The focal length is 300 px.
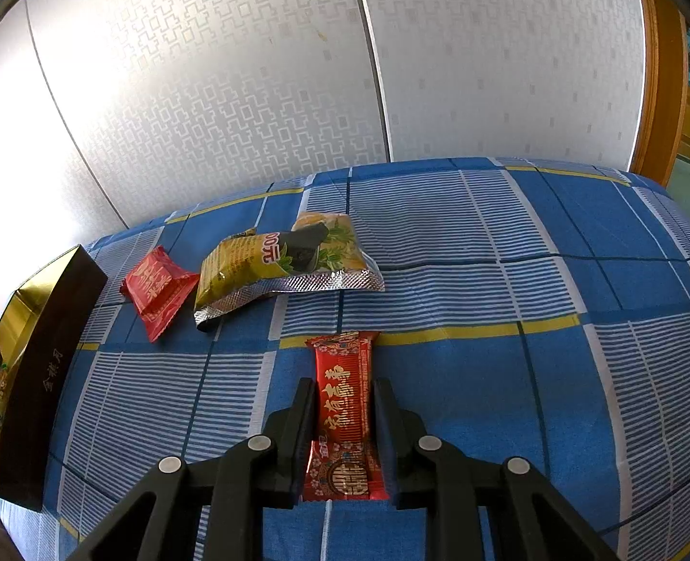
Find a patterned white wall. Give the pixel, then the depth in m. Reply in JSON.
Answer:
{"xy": [254, 91], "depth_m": 0.251}

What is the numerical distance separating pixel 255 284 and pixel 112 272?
0.762 ft

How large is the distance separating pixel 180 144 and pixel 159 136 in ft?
0.102

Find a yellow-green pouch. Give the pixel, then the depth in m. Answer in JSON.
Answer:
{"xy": [283, 265], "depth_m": 0.157}

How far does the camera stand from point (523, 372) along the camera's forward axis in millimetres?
115

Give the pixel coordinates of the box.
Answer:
(37, 381)

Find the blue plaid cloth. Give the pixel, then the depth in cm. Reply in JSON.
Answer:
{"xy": [543, 357], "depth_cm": 11.7}

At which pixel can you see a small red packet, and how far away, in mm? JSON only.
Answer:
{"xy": [157, 289], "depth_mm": 191}

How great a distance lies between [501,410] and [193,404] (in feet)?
0.513

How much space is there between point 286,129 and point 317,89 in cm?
5.6

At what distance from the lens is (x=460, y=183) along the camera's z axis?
0.223 metres

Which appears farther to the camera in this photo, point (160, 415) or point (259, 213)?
point (259, 213)

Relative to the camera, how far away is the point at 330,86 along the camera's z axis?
251mm

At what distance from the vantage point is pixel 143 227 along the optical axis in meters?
0.308

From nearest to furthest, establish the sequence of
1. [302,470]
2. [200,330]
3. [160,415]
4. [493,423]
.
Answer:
[302,470] < [493,423] < [160,415] < [200,330]

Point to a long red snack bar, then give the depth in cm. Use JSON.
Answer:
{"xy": [345, 405], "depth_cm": 10.6}

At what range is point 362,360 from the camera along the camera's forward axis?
0.386ft

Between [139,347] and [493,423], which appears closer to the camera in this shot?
[493,423]

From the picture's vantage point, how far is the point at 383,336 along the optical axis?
0.146 m

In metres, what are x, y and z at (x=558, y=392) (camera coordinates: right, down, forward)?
(0.099, 0.049, 0.103)

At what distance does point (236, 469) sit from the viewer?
61 mm

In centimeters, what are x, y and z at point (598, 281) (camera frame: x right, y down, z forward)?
(15.9, -0.4, 13.6)

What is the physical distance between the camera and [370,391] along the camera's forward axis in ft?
0.360
